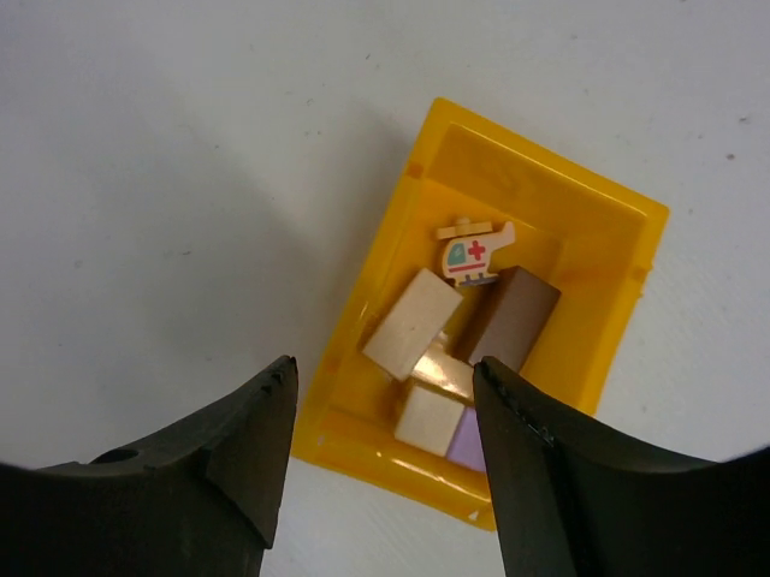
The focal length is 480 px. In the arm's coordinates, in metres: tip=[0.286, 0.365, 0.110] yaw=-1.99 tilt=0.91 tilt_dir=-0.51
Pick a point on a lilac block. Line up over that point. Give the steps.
Lilac block: at (461, 450)
Where the gripper would land: (364, 347)
Offset right in the picture ≈ 0.048 m
Offset up in the picture ≈ -0.052 m
Picture right, in the arm's axes = (cos(yaw), sin(yaw)) = (cos(-1.99), sin(-1.99)) = (-0.407, -0.913)
Picture up, in the arm's axes = (-sin(yaw), cos(yaw)) = (0.913, -0.407)
Move = offset right × picture right + offset up × picture up = 0.048 × (-0.407, -0.913) + (-0.052) × (0.913, -0.407) = (-0.067, -0.023) m
New position = tip + move = (0.286, 0.365) + (-0.067, -0.023) = (0.219, 0.342) m
Distance to move = √((-0.067)² + (-0.023)²) = 0.071 m
Lined up before the move (within 0.02 m)? 0.071 ≥ 0.02, so no
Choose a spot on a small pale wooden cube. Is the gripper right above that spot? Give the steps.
Small pale wooden cube: at (428, 420)
Where the gripper would land: (364, 347)
Offset right in the picture ≈ 0.032 m
Offset up in the picture ≈ -0.037 m
Picture right, in the arm's axes = (cos(yaw), sin(yaw)) = (cos(-1.99), sin(-1.99)) = (-0.407, -0.913)
Picture up, in the arm's axes = (-sin(yaw), cos(yaw)) = (0.913, -0.407)
Move = offset right × picture right + offset up × picture up = 0.032 × (-0.407, -0.913) + (-0.037) × (0.913, -0.407) = (-0.047, -0.014) m
New position = tip + move = (0.286, 0.365) + (-0.047, -0.014) = (0.239, 0.351) m
Distance to move = √((-0.047)² + (-0.014)²) = 0.049 m
Lined up (within 0.02 m)? 0.049 ≥ 0.02, so no
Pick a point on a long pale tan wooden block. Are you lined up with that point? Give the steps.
Long pale tan wooden block: at (413, 322)
Where the gripper would land: (364, 347)
Offset right in the picture ≈ 0.027 m
Offset up in the picture ≈ 0.012 m
Picture right, in the arm's axes = (cos(yaw), sin(yaw)) = (cos(-1.99), sin(-1.99)) = (-0.407, -0.913)
Picture up, in the arm's axes = (-sin(yaw), cos(yaw)) = (0.913, -0.407)
Move = offset right × picture right + offset up × picture up = 0.027 × (-0.407, -0.913) + 0.012 × (0.913, -0.407) = (0.000, -0.030) m
New position = tip + move = (0.286, 0.365) + (0.000, -0.030) = (0.286, 0.335) m
Distance to move = √(0.000² + (-0.030)²) = 0.030 m
Lined up (within 0.02 m)? 0.030 ≥ 0.02, so no
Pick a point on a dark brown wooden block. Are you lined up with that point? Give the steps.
Dark brown wooden block: at (515, 319)
Where the gripper would land: (364, 347)
Offset right in the picture ≈ 0.080 m
Offset up in the picture ≈ 0.014 m
Picture right, in the arm's axes = (cos(yaw), sin(yaw)) = (cos(-1.99), sin(-1.99)) = (-0.407, -0.913)
Picture up, in the arm's axes = (-sin(yaw), cos(yaw)) = (0.913, -0.407)
Move = offset right × picture right + offset up × picture up = 0.080 × (-0.407, -0.913) + 0.014 × (0.913, -0.407) = (-0.020, -0.079) m
New position = tip + move = (0.286, 0.365) + (-0.020, -0.079) = (0.266, 0.286) m
Distance to move = √((-0.020)² + (-0.079)²) = 0.081 m
Lined up (within 0.02 m)? 0.081 ≥ 0.02, so no
